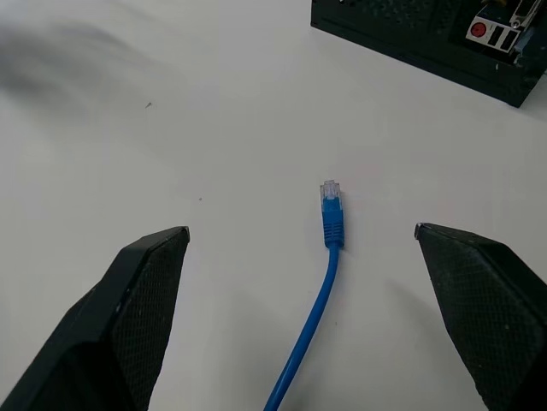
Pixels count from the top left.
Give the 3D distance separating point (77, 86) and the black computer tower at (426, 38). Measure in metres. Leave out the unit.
0.271

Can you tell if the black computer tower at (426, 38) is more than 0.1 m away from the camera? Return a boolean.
true

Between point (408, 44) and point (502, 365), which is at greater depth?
point (408, 44)

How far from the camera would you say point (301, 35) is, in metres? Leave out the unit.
0.301

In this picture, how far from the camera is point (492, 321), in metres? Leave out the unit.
0.068

